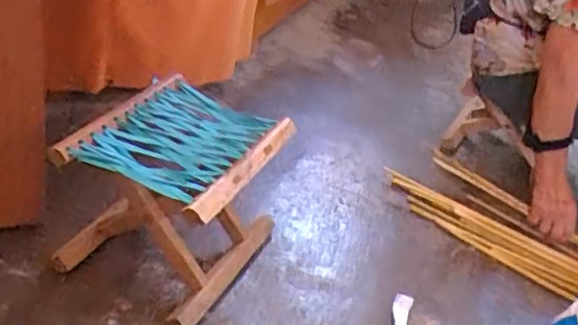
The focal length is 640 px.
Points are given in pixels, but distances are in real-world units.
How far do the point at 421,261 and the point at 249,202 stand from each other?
329mm

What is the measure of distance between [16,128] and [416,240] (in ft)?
2.360

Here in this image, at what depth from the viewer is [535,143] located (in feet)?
3.901

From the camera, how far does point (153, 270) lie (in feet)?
3.327

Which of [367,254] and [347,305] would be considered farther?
[367,254]

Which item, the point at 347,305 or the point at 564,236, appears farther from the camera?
the point at 564,236

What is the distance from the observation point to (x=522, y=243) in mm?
1202

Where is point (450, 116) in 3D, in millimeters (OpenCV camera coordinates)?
(387, -111, 1543)

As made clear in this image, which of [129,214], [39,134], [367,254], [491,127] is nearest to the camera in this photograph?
[39,134]

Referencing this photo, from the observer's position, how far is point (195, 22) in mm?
1418

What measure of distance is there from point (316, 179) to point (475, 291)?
361 millimetres

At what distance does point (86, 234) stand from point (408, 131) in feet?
3.117

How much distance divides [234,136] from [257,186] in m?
0.263

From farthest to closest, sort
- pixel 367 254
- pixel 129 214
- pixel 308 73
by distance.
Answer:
pixel 308 73 > pixel 367 254 > pixel 129 214

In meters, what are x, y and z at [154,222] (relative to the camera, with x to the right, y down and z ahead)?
(-0.198, 0.088, 0.938)

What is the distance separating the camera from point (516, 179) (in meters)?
1.416

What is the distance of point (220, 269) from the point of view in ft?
3.329

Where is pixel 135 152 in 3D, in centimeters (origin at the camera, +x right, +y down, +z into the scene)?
(-21.6, -1.4, 89.2)

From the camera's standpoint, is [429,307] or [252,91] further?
[252,91]

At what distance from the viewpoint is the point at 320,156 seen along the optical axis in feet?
4.373

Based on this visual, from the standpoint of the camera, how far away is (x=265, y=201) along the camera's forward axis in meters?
1.184

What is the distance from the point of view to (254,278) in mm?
1026

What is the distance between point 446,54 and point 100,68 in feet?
2.781
